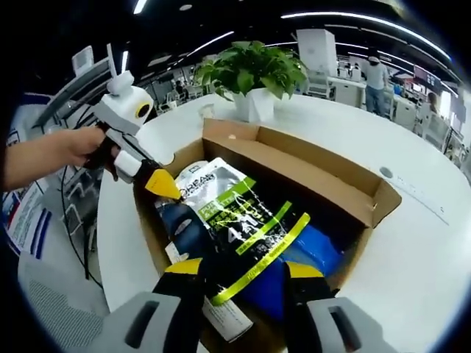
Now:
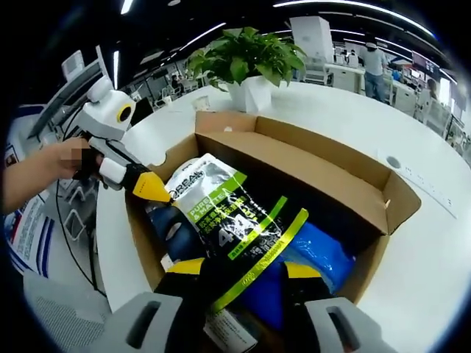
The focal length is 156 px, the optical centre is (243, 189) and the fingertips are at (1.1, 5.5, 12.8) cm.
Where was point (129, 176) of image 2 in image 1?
[142, 172]
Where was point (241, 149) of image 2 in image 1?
[248, 156]
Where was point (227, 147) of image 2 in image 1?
[234, 153]
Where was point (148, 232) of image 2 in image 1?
[154, 226]
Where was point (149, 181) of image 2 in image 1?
[162, 177]
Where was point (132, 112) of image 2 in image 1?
[150, 110]
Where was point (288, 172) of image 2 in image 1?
[293, 178]
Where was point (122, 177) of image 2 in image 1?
[136, 171]
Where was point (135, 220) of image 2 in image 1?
[143, 214]
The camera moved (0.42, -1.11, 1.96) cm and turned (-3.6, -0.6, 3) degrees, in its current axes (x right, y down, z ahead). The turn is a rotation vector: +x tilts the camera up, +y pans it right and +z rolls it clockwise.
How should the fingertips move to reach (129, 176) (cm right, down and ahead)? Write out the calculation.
Match in image 1: (142, 172)
Lens distortion: too large to triangulate
Depth by eye ≈ 13.9 cm
Right of the camera ≈ -12.7 cm
Down from the camera ≈ -1.4 cm
From the fingertips = (right, down, depth) - fingertips = (-12.7, -1.4, 13.9) - (1.1, 5.5, 12.8) = (-13.8, -6.9, 1.1) cm
If I closed now, would that point be between the fingertips? no
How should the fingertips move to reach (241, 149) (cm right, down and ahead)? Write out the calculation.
Match in image 1: (248, 156)
Lens distortion: small
Without the rotation = (248, 156) rotated by (3.6, 0.6, -3) degrees = (248, 145)
Disparity in x = 248 - 241 = 7 px, too small to triangulate
Depth by eye ≈ 18.2 cm
Right of the camera = (x - centre x) × depth / focal length = (241 - 243) × 18.2 / 156 = -0.2 cm
Down from the camera = (y - centre y) × depth / focal length = (149 - 189) × 18.2 / 156 = -4.7 cm
From the fingertips = (right, down, depth) - fingertips = (-0.2, -4.7, 18.2) - (1.1, 5.5, 12.8) = (-1.3, -10.2, 5.4) cm
If I closed now, would that point be between the fingertips? no
